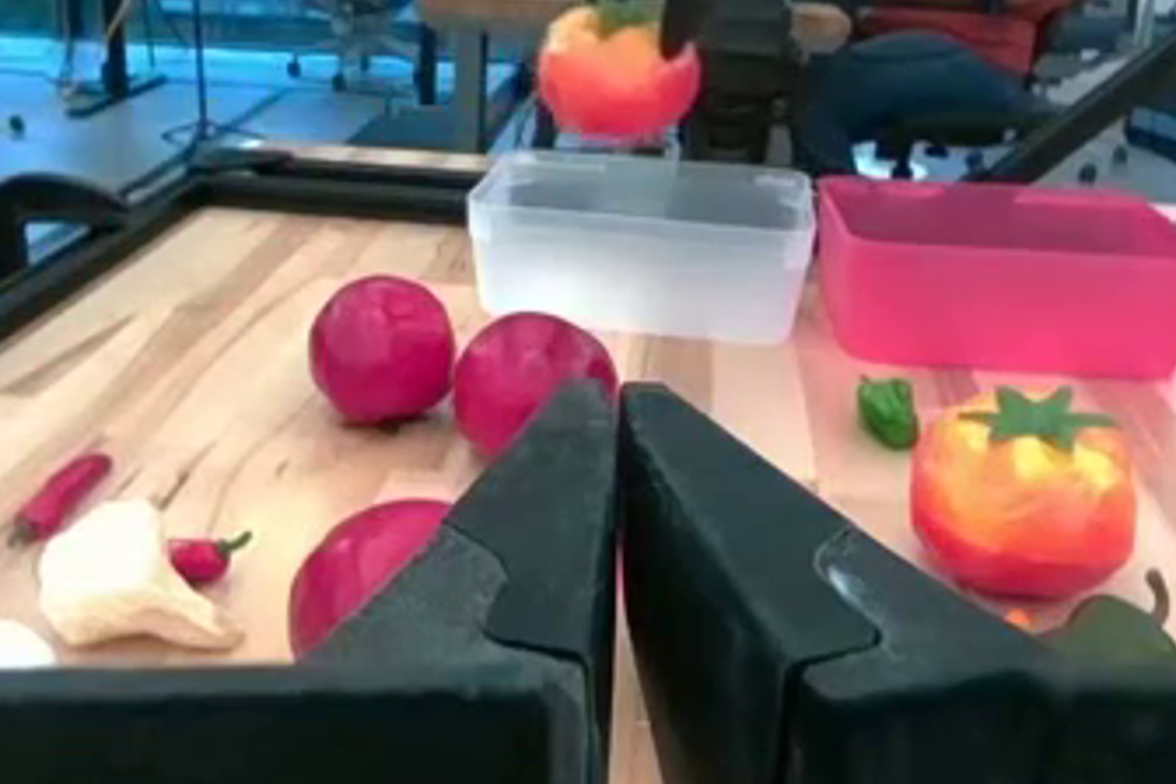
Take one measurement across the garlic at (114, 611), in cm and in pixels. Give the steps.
Real span ≈ 3.7 cm
Edge pixels: (69, 643), (172, 571)
Apparent span = √((172 - 69)² + (643 - 571)²) = 126 px
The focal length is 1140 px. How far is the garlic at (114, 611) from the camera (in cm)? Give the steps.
Depth = focal length × real span / apparent span = 1140 × 3.7 / 126 = 33.5 cm
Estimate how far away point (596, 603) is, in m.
0.07
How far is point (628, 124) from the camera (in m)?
0.55
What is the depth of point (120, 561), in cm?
35.7
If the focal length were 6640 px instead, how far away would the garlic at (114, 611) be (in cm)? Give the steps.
Depth = focal length × real span / apparent span = 6640 × 3.7 / 126 = 195.0 cm
